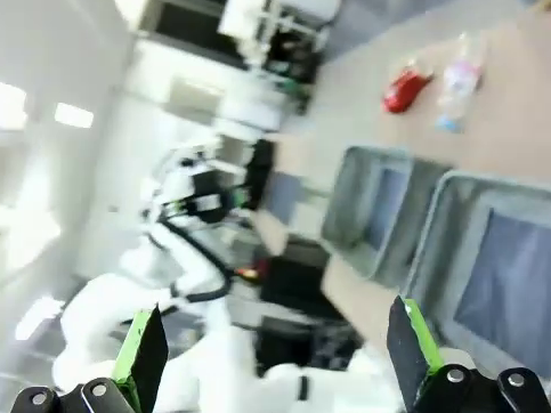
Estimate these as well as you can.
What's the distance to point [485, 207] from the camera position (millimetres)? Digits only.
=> 524
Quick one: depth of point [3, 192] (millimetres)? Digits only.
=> 2777
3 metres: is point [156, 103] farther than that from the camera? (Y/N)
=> Y
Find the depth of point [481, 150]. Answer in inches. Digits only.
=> 22.8
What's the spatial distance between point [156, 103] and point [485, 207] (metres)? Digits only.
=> 6.235
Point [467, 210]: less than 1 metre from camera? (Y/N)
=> Y
